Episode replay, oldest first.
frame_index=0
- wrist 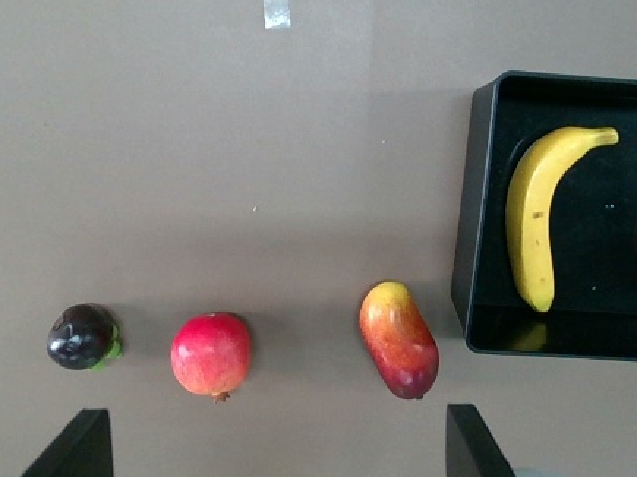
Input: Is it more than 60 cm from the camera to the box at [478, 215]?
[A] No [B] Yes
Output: [A]
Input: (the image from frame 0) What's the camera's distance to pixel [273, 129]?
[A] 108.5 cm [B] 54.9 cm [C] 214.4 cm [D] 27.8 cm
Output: [B]
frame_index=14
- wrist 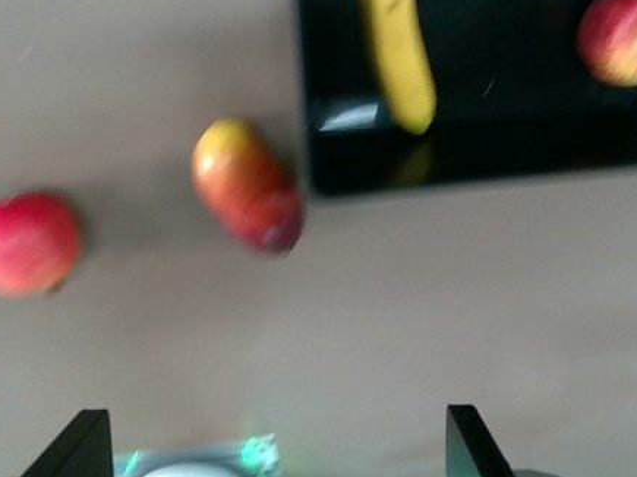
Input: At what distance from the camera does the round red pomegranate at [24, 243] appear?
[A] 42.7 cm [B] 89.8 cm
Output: [A]
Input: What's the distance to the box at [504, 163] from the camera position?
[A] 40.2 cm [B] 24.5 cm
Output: [A]
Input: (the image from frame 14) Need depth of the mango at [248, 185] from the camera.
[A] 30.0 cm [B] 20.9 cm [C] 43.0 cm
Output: [C]
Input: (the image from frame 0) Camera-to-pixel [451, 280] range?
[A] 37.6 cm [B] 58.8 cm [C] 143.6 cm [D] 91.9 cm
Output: [B]
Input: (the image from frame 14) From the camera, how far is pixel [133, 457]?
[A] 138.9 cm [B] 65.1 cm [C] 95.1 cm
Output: [B]
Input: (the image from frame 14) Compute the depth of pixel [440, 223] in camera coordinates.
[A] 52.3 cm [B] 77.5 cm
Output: [A]
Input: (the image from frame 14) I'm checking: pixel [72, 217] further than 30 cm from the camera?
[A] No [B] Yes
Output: [B]
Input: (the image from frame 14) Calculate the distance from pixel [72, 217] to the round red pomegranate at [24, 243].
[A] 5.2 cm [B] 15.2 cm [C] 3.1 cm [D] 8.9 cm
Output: [A]
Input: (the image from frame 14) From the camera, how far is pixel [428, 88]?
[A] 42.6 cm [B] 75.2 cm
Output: [A]
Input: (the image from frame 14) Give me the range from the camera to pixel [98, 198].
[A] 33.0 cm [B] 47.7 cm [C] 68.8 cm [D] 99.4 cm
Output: [B]
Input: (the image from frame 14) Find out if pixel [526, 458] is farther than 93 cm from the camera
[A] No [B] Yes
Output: [A]
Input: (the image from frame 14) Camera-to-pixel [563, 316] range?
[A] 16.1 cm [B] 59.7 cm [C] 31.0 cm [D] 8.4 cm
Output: [B]
